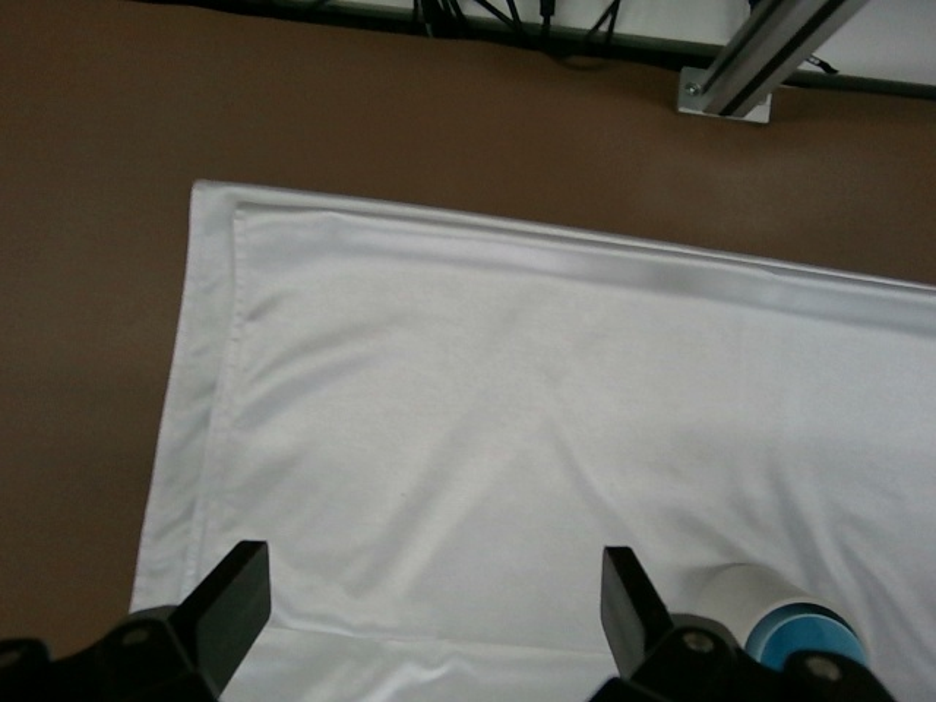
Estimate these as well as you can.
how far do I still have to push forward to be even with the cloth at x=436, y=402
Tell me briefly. Close to 317 mm.
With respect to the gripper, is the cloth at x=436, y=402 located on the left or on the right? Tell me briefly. The cloth at x=436, y=402? left.
